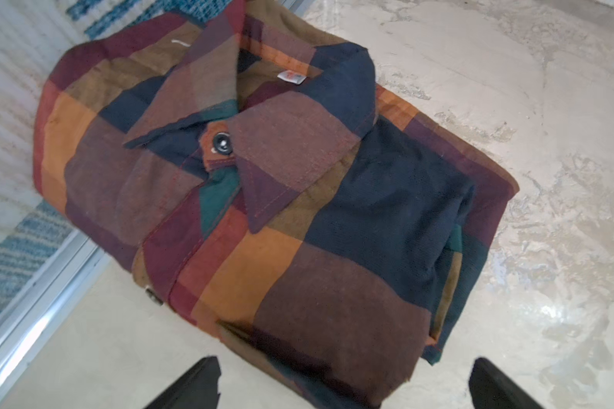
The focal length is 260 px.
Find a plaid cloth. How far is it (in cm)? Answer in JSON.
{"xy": [313, 242], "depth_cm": 14.2}
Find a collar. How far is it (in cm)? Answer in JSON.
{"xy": [292, 136], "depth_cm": 15.4}
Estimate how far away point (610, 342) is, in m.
0.18
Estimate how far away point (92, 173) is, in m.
0.16
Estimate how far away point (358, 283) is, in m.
0.13
